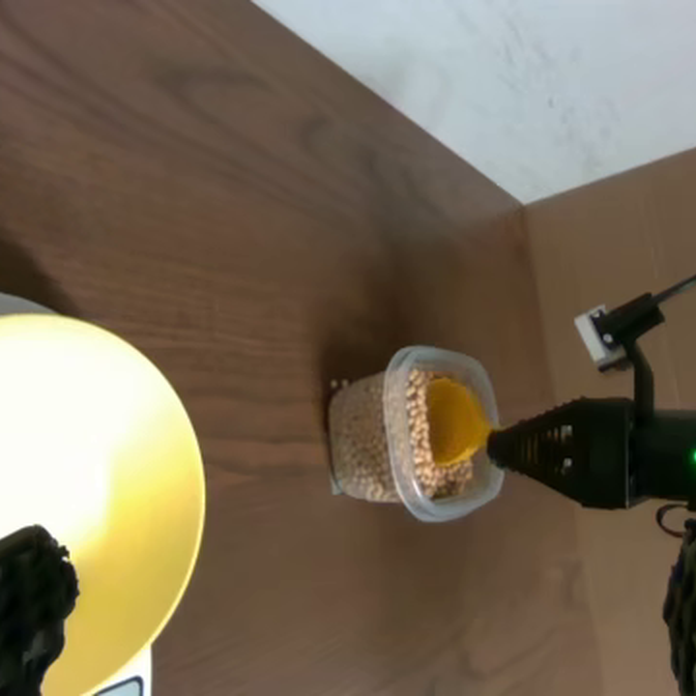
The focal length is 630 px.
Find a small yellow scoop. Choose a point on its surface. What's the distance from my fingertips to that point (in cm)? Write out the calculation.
Where the fingertips would meet: at (370, 570), depth ≈ 9.5 cm
Small yellow scoop: at (461, 428), depth ≈ 47.7 cm
Forward = object depth − fingertip depth = 47.7 − 9.5 = 38.2 cm
Right of the fingertips ≈ 6.4 cm
Down from the fingertips ≈ 2.7 cm
Total distance = √(forward² + right² + down²) = √(38.2² + 6.4² + 2.7²) = 38.8 cm
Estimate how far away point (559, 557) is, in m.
0.82
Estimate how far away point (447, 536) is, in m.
0.58
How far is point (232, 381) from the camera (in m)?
0.38
